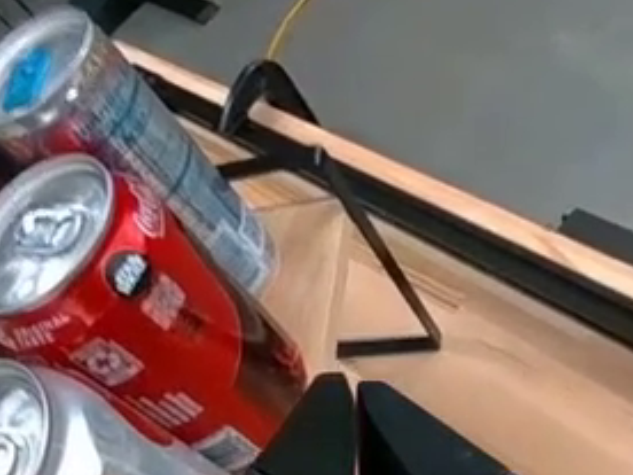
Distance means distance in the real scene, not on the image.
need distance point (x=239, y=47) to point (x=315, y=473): Around 2344 millimeters.
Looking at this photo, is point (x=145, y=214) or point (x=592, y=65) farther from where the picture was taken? Point (x=592, y=65).
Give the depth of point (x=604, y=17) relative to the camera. Around 1747 millimeters.
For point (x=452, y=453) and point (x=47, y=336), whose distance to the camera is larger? Point (x=47, y=336).
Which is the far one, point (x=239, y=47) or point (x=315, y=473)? Point (x=239, y=47).
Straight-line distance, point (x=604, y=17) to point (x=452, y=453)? Around 1867 millimeters.
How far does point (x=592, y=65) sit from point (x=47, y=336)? Around 1685 millimeters.
